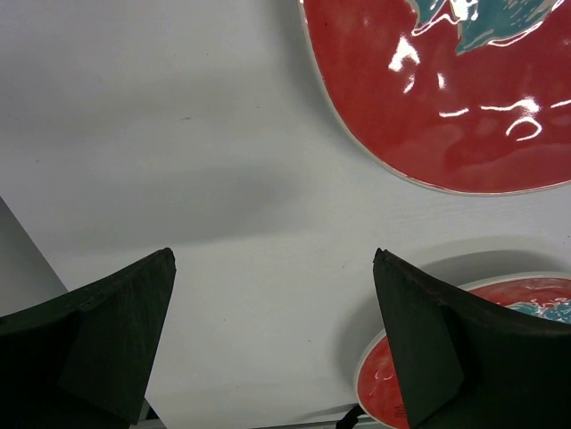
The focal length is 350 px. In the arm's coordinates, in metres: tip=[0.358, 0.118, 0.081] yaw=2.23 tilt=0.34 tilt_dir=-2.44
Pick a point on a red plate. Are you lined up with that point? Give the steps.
Red plate: at (460, 107)
Going straight down, the gripper lands at: (278, 185)
Gap right in the picture ~ 0.091 m
Gap up in the picture ~ 0.049 m
Picture right, in the arm's axes = (cos(yaw), sin(yaw)) = (cos(2.23), sin(2.23)) = (-0.612, 0.790)
Picture up, in the arm's axes = (-sin(yaw), cos(yaw)) = (-0.790, -0.612)
Move = gap right * picture right + gap up * picture up = 0.091 * (-0.612, 0.790) + 0.049 * (-0.790, -0.612) = (-0.094, 0.042) m
Goal = tip + move = (0.358, 0.118) + (-0.094, 0.042) = (0.264, 0.160) m
Distance to move = sqrt((-0.094)**2 + 0.042**2) = 0.103 m
Lined up (within 0.02 m)? 0.103 >= 0.02, so no
